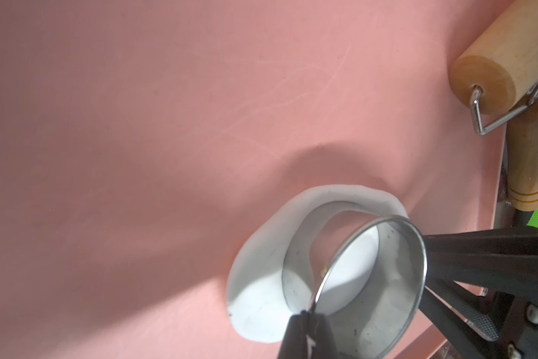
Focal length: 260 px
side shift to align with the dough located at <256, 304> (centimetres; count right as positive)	-2.3
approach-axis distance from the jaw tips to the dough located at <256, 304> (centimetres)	1.8
